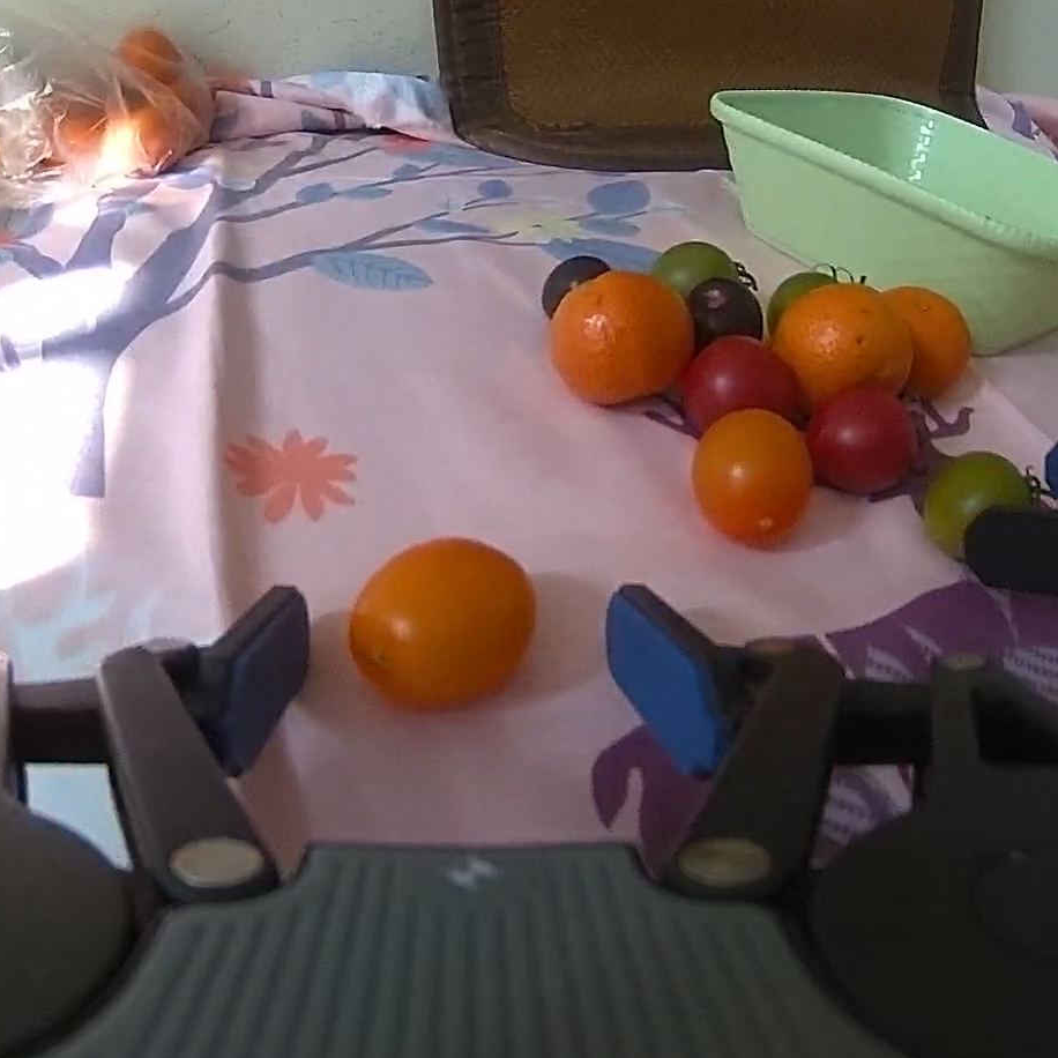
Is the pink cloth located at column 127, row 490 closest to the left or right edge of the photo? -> left
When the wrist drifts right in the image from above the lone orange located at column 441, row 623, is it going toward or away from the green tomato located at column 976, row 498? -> toward
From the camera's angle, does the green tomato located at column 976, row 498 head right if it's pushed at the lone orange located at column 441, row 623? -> no
